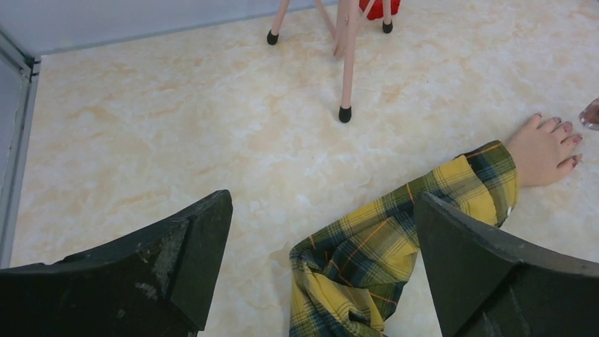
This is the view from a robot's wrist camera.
What left-right shift would put the TCP in line with the plaid sleeve in cm?

It comes to 4 cm to the right.

what depth is the plaid sleeve at
(Unit: cm)

Somewhere near 36 cm.

